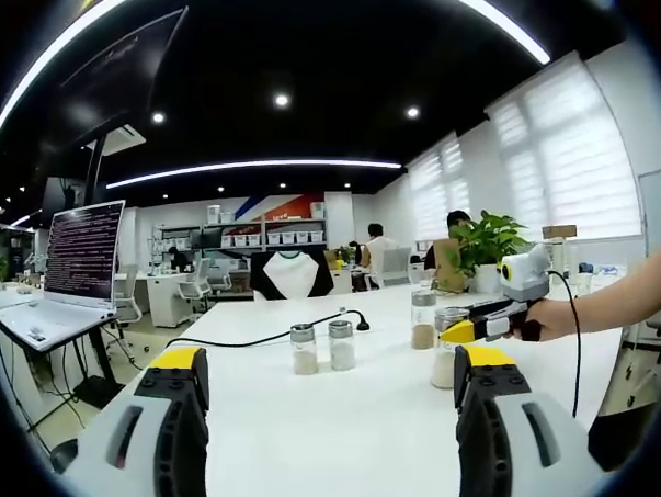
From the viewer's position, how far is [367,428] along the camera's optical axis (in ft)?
0.704

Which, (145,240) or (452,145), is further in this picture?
(145,240)

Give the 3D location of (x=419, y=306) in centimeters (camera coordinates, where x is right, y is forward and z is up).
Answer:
(18.2, 43.8, -11.9)

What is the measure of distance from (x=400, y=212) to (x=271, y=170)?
9.300 ft

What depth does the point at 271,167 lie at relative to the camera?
14.330 feet

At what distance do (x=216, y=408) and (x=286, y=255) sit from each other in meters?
1.083

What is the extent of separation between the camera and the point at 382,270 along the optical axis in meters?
2.721

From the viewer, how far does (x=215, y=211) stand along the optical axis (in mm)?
4682

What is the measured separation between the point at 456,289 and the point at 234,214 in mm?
4960

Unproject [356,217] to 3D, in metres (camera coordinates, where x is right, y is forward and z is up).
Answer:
(0.646, 5.622, 0.756)

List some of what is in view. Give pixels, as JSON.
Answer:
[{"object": "laptop", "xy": [63, 275]}]

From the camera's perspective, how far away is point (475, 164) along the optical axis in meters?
2.458

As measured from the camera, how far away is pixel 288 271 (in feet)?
4.135

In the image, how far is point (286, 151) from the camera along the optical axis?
12.429 ft

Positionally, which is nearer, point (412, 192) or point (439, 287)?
point (439, 287)

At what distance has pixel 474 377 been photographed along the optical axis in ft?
0.234

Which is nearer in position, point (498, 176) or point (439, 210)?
point (498, 176)

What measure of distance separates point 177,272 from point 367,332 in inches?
150.25
